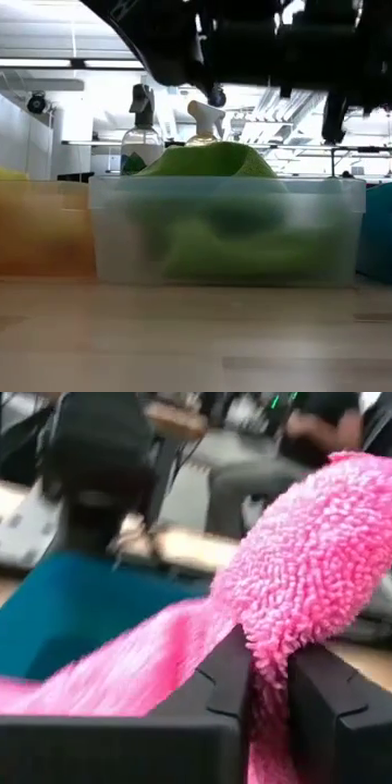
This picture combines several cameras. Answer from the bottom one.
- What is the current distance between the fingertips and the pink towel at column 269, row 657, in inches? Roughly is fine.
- approx 1 in
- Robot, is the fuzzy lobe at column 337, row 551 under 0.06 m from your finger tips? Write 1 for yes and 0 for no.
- 1
